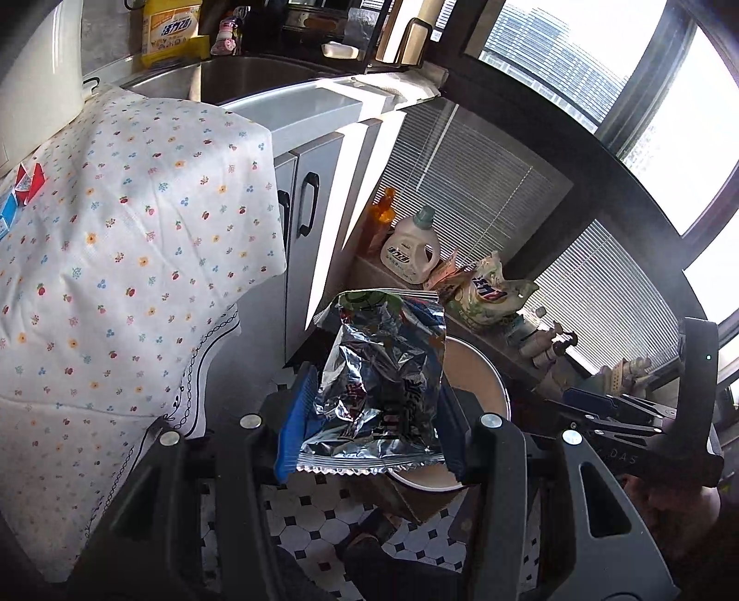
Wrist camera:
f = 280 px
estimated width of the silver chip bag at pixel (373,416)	44 millimetres.
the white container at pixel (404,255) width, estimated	153 millimetres.
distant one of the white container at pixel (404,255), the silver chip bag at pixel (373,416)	The white container.
